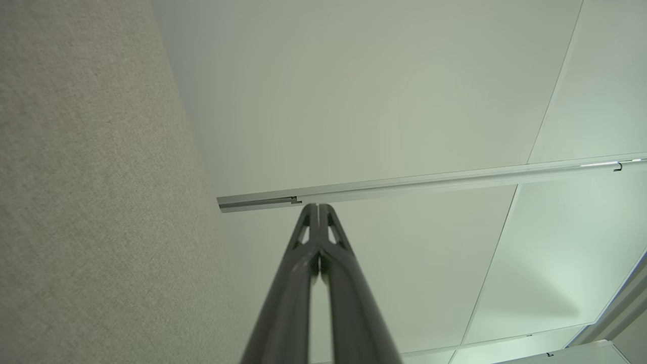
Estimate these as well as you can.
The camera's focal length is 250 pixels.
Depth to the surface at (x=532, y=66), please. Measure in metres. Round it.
0.51 metres

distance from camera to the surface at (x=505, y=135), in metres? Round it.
0.59 metres

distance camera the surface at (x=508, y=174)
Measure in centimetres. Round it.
65 centimetres

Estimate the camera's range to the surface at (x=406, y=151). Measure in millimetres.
605 millimetres

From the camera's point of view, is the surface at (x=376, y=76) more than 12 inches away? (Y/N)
Y

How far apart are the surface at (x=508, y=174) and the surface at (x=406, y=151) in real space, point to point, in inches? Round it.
12 inches

